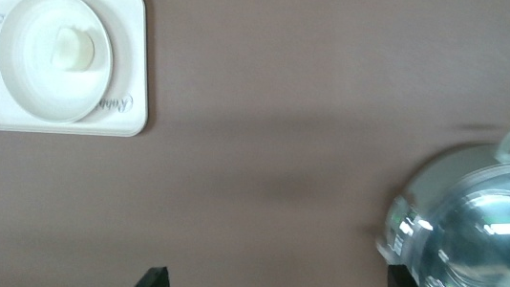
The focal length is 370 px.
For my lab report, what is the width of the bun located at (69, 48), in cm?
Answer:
6.2 centimetres
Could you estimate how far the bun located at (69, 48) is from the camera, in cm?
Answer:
56.4 centimetres
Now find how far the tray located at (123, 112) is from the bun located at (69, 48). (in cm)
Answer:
13.1 centimetres
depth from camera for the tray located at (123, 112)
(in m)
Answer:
0.562 metres
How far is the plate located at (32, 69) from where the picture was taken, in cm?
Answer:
58.8 centimetres
